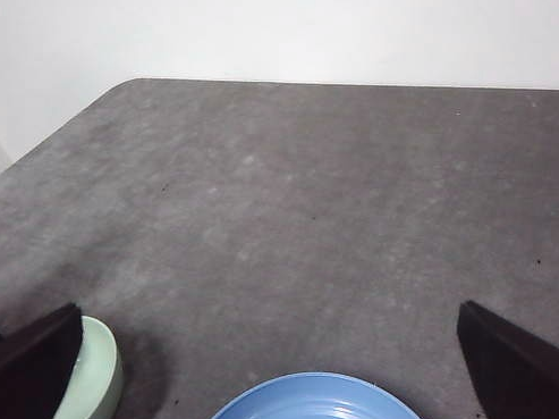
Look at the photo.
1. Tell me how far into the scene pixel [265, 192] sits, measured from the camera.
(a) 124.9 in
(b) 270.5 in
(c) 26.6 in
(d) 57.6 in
(c)
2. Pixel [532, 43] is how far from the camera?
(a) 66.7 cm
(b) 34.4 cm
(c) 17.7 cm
(a)
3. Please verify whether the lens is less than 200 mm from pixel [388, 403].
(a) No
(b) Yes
(a)
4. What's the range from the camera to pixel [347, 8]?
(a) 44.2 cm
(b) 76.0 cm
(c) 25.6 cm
(b)
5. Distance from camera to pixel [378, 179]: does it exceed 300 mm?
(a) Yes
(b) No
(a)
